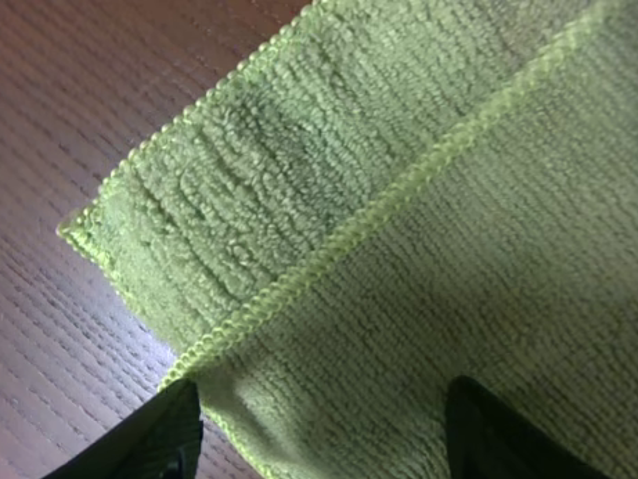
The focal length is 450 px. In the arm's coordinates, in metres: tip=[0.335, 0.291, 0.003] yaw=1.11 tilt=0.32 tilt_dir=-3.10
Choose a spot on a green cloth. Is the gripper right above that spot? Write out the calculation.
Green cloth: pixel (450, 198)
Where the gripper would land: (323, 394)
Error right in the image ≈ 0.026 m
Error up in the image ≈ 0.044 m
Image right, in the arm's axes = (cos(yaw), sin(yaw)) = (cos(1.11), sin(1.11)) = (0.445, 0.896)
Image up, in the arm's axes = (-sin(yaw), cos(yaw)) = (-0.896, 0.445)
Move = error right · image right + error up · image up = 0.026 · (0.445, 0.896) + 0.044 · (-0.896, 0.445) = (-0.028, 0.043) m
Goal = tip + move = (0.335, 0.291) + (-0.028, 0.043) = (0.307, 0.334) m
Length of the move = √((-0.028)² + 0.043²) = 0.051 m
Lined up (within 0.02 m)? 0.051 ≥ 0.02, so no
